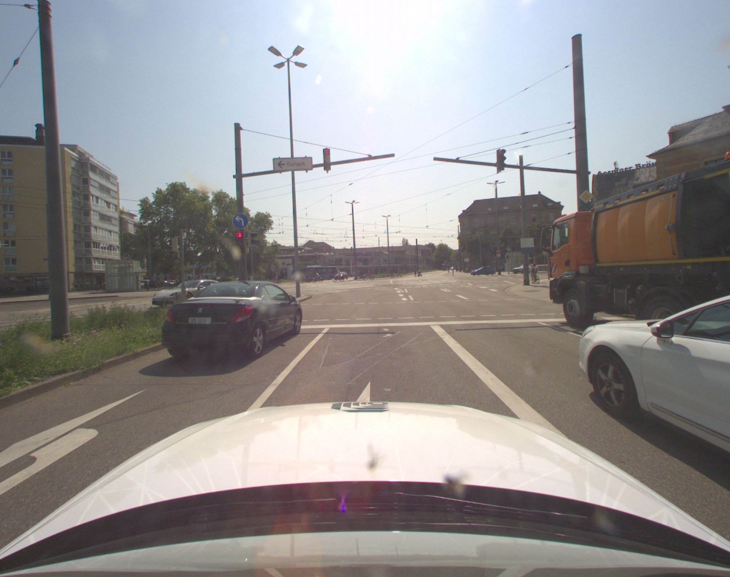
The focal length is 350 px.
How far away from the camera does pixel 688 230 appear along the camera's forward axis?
19.4 feet

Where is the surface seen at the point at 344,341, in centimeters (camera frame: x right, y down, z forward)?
(-45, 114, 769)

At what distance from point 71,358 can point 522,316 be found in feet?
37.3

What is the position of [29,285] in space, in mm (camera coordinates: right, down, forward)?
(-51695, -463, 52215)

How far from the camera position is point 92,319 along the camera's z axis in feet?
28.6

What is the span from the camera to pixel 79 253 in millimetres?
57335

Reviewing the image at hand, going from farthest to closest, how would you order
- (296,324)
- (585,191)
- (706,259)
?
(585,191)
(296,324)
(706,259)

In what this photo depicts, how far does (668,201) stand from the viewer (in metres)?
6.20

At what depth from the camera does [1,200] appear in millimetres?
50786

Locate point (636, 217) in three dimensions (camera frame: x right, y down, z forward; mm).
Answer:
(5359, -1390, 6963)

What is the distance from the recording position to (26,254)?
170 ft

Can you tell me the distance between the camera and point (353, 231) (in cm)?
6158

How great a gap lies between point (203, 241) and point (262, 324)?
71806 mm

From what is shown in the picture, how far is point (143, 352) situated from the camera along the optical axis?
655 cm

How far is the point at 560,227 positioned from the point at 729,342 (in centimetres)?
816

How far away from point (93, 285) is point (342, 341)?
72479mm

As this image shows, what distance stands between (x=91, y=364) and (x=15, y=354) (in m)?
0.91

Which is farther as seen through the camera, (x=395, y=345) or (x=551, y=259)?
(x=551, y=259)

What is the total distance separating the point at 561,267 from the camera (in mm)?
9906

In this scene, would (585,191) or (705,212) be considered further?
(585,191)

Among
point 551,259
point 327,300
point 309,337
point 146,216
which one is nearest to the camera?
point 309,337

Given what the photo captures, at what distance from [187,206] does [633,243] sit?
217 ft
